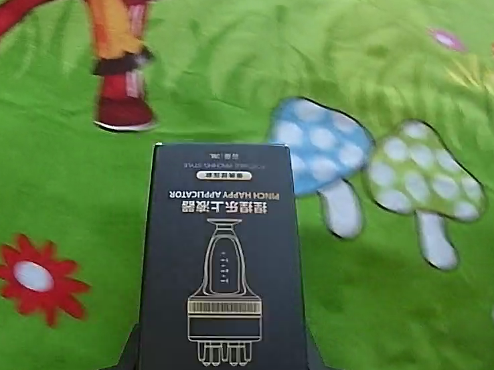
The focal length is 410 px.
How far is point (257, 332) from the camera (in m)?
0.089
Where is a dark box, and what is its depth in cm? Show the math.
Location: (223, 342)
Endpoints: (141, 300), (301, 303)
Span in the image = √((301 - 141)² + (303 - 300)²) = 160 px
Actual span ≈ 3.7 cm
Depth = focal length · actual span / span in the image = 410 · 3.7 / 160 = 9.5 cm
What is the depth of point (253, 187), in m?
0.106
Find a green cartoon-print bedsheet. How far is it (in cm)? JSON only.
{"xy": [108, 10], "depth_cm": 19.0}
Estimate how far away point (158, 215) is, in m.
0.101
